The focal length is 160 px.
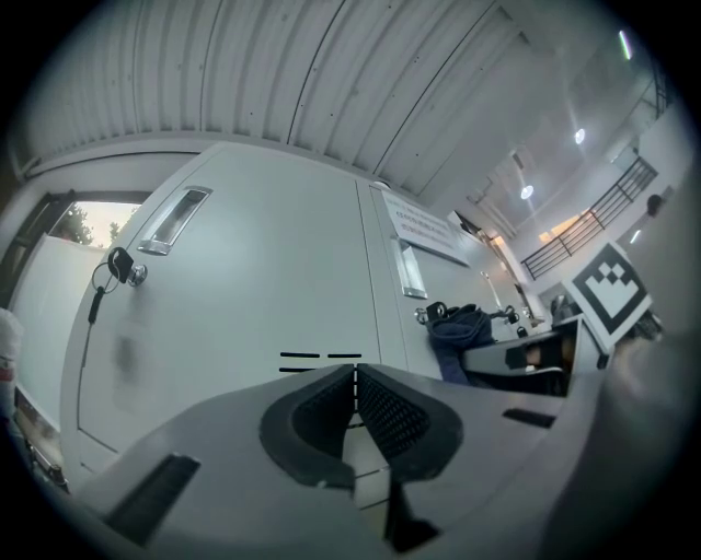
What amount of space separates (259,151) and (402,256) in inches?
12.60

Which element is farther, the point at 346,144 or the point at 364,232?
the point at 346,144

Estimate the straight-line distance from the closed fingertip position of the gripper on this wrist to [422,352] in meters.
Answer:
0.09

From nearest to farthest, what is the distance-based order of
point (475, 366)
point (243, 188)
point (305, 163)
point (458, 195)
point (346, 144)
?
point (475, 366), point (243, 188), point (305, 163), point (346, 144), point (458, 195)

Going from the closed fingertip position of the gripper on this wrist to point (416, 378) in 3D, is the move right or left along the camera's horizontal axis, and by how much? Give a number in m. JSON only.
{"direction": "right", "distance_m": 0.027}

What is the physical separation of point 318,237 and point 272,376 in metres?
0.14

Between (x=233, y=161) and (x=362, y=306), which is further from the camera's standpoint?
(x=233, y=161)

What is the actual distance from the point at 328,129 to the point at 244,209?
4.176 feet

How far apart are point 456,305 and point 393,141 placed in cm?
136.9

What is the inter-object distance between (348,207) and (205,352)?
0.25m

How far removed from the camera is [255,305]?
121 mm

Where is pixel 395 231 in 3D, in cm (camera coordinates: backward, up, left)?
(-26.2, 8.1, -7.0)

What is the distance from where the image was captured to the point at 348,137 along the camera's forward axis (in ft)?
3.29

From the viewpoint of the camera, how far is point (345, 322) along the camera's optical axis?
0.481 feet

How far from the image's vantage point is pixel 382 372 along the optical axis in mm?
89

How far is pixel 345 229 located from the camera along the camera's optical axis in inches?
8.35

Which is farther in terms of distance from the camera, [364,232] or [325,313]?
[364,232]

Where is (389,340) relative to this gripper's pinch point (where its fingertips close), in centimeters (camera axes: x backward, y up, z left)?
(-4.5, -0.6, -2.7)

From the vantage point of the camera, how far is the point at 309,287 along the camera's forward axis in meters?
0.15

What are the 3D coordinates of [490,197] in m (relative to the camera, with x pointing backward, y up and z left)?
(-3.385, 2.211, -3.631)

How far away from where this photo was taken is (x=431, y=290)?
0.735ft

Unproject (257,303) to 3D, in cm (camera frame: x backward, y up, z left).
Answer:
(-12.2, -1.9, 7.7)

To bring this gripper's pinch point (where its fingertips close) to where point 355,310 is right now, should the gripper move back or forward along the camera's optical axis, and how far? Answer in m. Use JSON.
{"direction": "forward", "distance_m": 0.048}

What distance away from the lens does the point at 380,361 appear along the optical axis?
0.461 feet

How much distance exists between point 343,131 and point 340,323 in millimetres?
1395

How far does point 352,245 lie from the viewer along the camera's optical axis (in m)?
0.20

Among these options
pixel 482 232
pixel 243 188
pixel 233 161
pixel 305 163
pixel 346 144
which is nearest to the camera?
pixel 243 188
